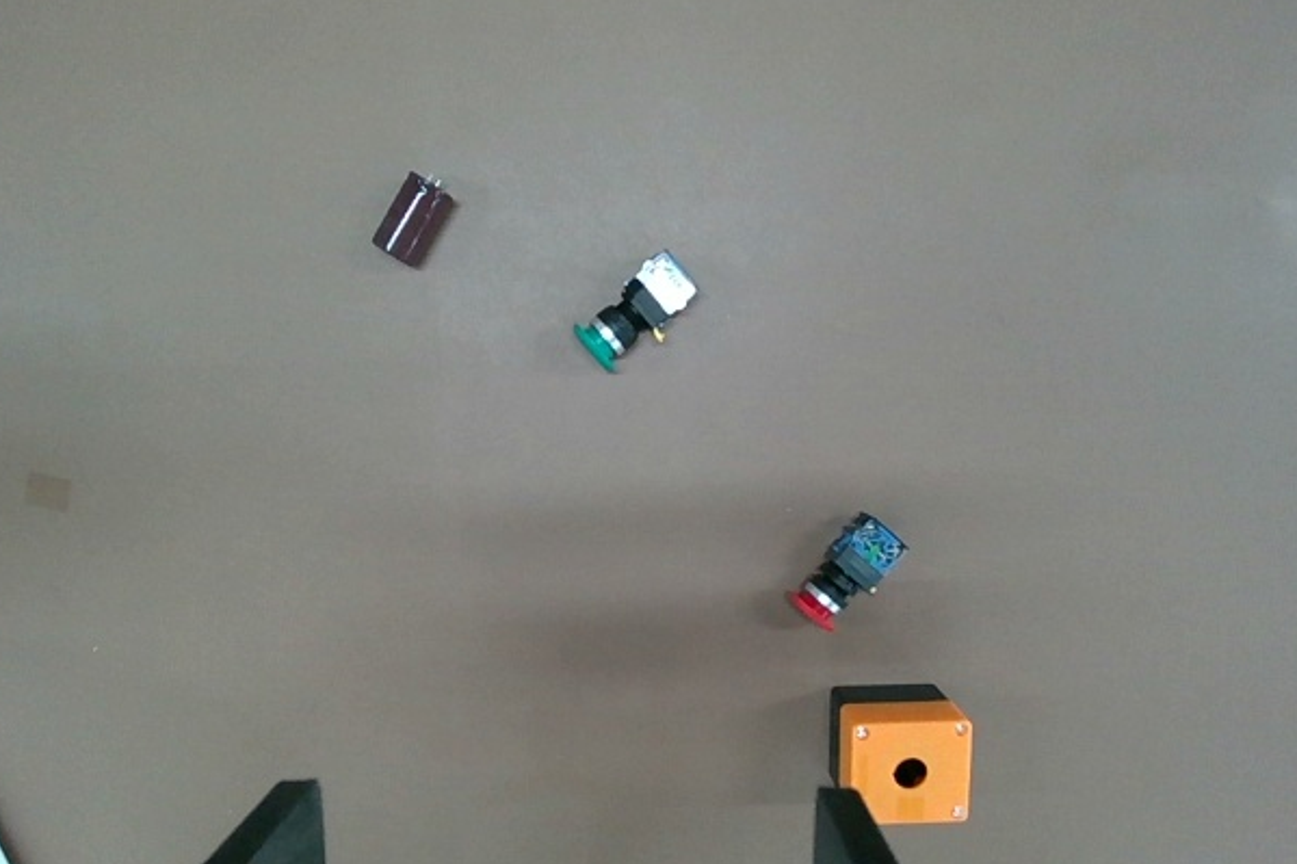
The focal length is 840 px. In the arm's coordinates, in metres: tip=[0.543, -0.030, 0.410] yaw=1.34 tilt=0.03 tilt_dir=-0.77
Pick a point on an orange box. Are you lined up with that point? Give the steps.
Orange box: at (897, 735)
Going straight down, the gripper lands at: (619, 501)
Offset right in the image: about 0.179 m
Offset up in the image: about -0.148 m
Image right, in the arm's axes = (cos(yaw), sin(yaw)) = (cos(1.34), sin(1.34)) = (0.229, 0.973)
Image up, in the arm's axes = (-sin(yaw), cos(yaw)) = (-0.973, 0.229)
Move = offset right * image right + offset up * image up = 0.179 * (0.229, 0.973) + (-0.148) * (-0.973, 0.229) = (0.185, 0.140) m
New position = tip + move = (0.543, -0.030) + (0.185, 0.140) = (0.728, 0.110) m
Length of the move = sqrt(0.185^2 + 0.140^2) = 0.232 m
Lined up (within 0.02 m)? 0.232 >= 0.02, so no
